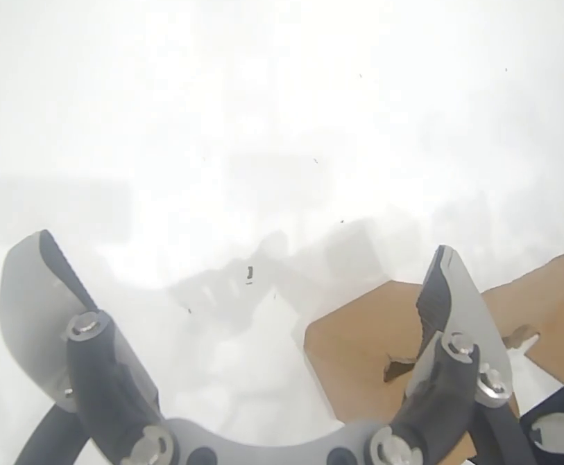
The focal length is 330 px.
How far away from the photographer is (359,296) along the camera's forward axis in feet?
0.81

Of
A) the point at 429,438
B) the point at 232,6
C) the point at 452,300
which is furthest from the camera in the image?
the point at 232,6

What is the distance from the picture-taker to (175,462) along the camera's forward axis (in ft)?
0.19

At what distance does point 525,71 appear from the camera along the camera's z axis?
322mm

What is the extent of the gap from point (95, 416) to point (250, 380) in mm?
166

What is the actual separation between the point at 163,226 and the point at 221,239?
36 millimetres

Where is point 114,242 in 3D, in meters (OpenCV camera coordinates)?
(-0.095, 0.006, 0.186)

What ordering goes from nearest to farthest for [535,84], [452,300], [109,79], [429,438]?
[429,438] < [452,300] < [109,79] < [535,84]

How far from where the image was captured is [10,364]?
166mm

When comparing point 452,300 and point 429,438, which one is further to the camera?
point 452,300

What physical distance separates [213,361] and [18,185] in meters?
0.15

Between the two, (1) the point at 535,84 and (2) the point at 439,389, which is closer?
(2) the point at 439,389

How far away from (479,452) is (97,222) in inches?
7.62

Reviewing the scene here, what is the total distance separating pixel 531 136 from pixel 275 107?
0.895 ft

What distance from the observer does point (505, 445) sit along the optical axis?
0.236 ft

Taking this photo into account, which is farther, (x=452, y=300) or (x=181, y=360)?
(x=181, y=360)

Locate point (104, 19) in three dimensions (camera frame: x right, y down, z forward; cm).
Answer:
(-10.2, -12.3, 18.3)

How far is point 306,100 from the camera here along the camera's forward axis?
0.23 meters

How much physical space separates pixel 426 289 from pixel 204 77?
0.18 meters

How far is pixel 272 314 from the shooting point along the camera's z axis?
0.22m

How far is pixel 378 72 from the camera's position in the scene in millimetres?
255

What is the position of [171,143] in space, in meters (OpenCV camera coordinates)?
(-0.066, -0.053, 0.198)

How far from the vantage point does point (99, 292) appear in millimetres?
183
